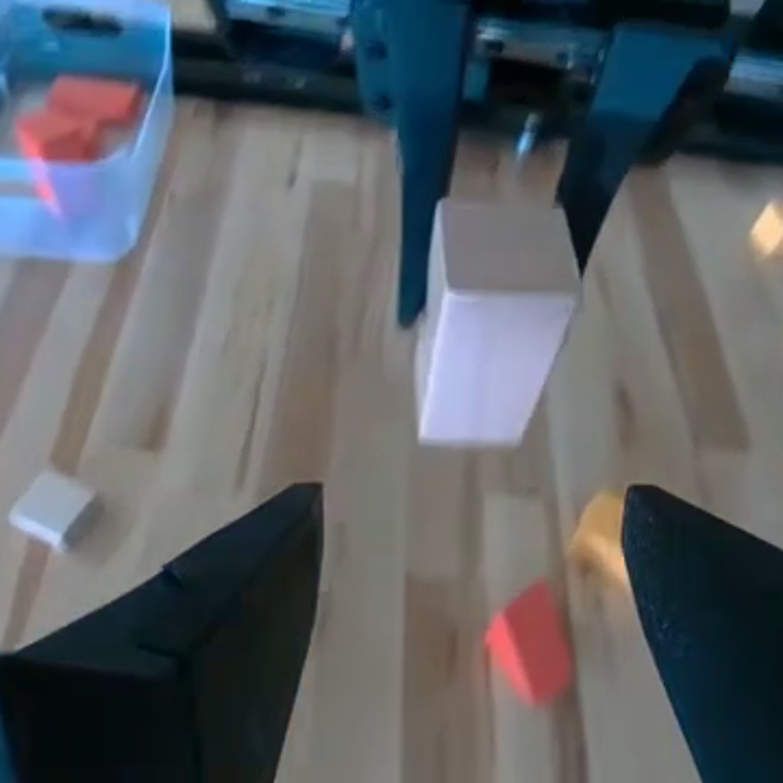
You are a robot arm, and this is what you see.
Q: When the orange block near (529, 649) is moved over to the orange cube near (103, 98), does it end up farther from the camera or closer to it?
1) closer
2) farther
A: 2)
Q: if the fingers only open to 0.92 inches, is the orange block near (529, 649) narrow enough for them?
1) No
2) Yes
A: 1)
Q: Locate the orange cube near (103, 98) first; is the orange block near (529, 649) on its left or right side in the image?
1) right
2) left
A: 1)
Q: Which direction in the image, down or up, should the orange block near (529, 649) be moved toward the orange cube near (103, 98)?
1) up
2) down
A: 1)
